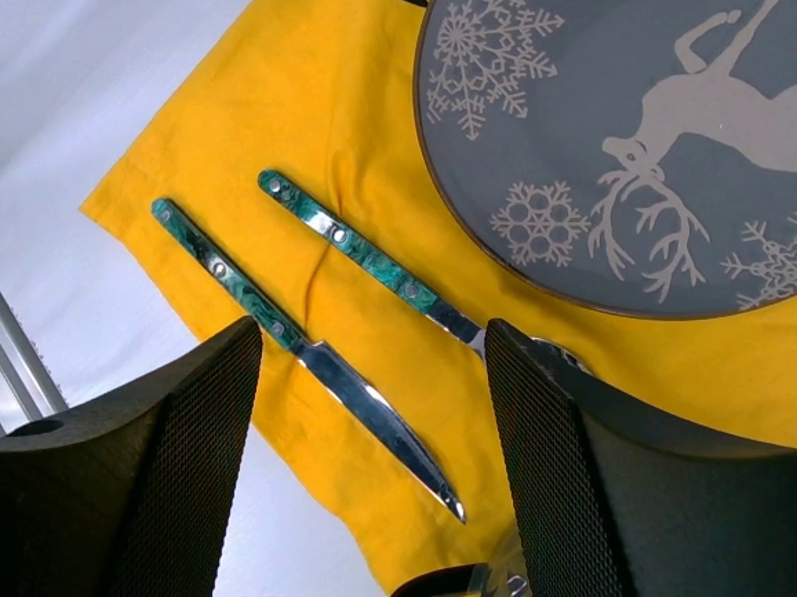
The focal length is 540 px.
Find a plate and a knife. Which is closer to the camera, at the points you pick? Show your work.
Plate: at (618, 86), depth ≈ 24.4 cm
Knife: at (317, 356), depth ≈ 27.8 cm
Comparison: 24.4 < 27.8
Answer: plate
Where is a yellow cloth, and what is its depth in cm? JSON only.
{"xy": [302, 93], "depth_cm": 28.5}
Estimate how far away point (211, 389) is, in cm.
10.7
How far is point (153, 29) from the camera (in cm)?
31.5
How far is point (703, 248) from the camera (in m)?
0.228
